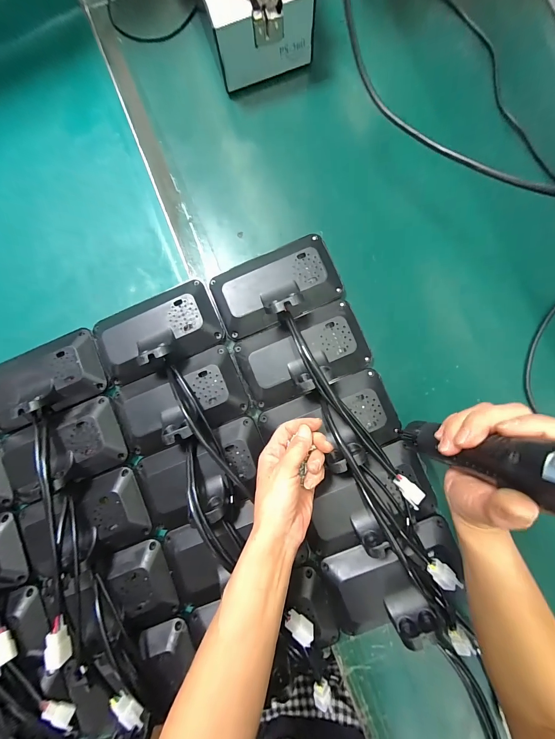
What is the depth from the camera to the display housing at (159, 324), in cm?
36.6
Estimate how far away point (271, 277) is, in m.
0.34
